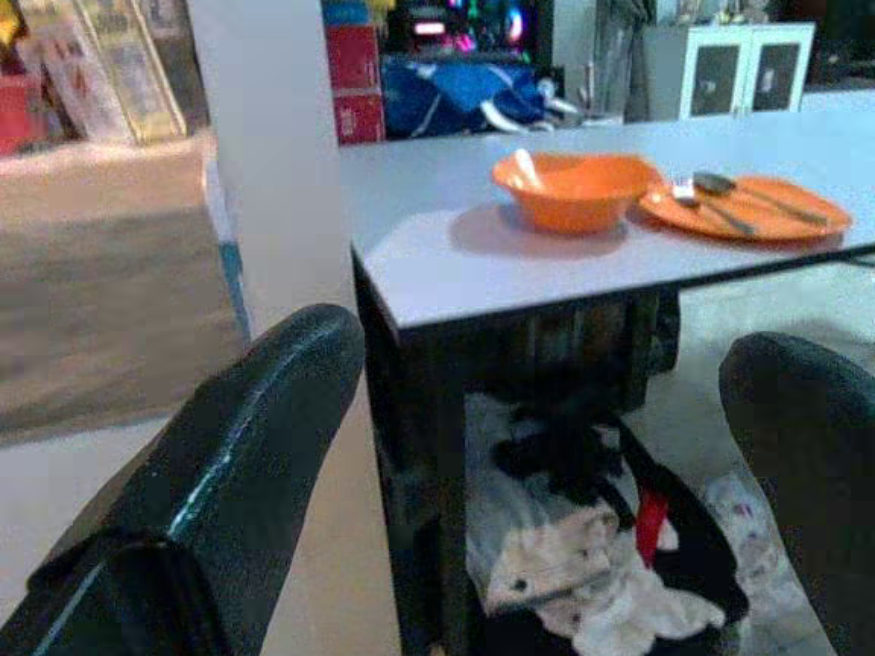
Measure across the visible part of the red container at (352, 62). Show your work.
True size ≈ 10.0 cm
Edge pixels: (351, 24), (354, 88)
Apparent size = √((354 − 351)² + (88 − 24)²) = 64 px
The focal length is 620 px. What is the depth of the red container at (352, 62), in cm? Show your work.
Distance = focal length × true size ÷ apparent size = 620 × 10.0 ÷ 64 = 96.9 cm
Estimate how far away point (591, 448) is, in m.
0.97
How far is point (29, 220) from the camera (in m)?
0.45
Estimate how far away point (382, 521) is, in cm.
70.7
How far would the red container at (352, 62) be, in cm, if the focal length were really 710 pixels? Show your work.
Distance = focal length × true size ÷ apparent size = 710 × 10.0 ÷ 64 = 110.9 cm
